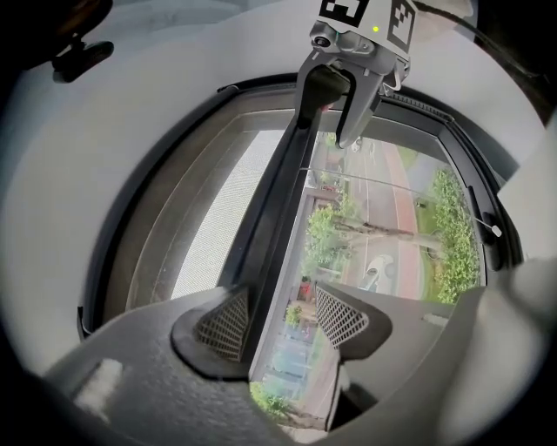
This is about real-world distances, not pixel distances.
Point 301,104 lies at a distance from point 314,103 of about 1.8 cm.
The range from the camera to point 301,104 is 13.9 cm.
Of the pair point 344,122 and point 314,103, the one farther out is point 314,103.
